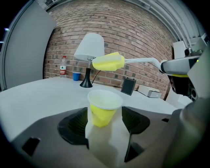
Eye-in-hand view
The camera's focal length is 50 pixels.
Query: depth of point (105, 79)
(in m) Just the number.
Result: 0.494
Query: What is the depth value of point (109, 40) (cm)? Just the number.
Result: 40.5
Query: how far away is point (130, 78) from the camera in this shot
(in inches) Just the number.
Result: 19.8
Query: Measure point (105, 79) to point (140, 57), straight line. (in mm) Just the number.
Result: 480
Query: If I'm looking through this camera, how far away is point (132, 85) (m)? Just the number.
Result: 0.331
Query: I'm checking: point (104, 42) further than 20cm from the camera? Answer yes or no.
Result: yes
